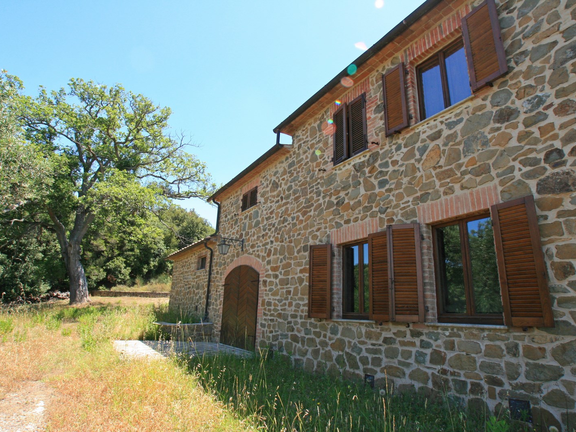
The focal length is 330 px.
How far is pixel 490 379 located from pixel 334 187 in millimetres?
4078

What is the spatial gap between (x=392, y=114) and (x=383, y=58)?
122cm

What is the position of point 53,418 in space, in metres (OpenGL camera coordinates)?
(-2.86, -2.47, -4.03)

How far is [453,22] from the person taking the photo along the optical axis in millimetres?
4890

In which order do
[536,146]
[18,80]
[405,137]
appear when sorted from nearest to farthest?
[536,146]
[405,137]
[18,80]

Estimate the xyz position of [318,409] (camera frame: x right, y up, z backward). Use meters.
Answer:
(0.34, -2.14, -3.60)

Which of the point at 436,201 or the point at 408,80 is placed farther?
the point at 408,80

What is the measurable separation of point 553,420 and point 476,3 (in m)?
5.29

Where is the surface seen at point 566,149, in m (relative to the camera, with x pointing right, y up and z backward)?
(3.02, 0.72, -3.48)

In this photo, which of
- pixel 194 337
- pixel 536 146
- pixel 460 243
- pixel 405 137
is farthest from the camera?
pixel 194 337

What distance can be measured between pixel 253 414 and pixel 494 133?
4.48m

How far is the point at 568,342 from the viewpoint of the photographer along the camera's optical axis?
10.3ft

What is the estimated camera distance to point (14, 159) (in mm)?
11215

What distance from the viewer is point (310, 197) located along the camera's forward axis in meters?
7.34

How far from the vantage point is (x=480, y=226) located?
4272 millimetres

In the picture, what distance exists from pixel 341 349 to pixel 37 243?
949 inches

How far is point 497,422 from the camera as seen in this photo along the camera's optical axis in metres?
3.17

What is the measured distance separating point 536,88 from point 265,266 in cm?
665

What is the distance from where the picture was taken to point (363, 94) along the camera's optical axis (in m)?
6.39

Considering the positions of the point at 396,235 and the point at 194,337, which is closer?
the point at 396,235

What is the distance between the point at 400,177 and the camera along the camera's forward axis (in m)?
5.21

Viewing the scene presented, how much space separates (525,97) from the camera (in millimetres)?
3907

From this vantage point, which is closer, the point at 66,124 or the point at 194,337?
the point at 194,337
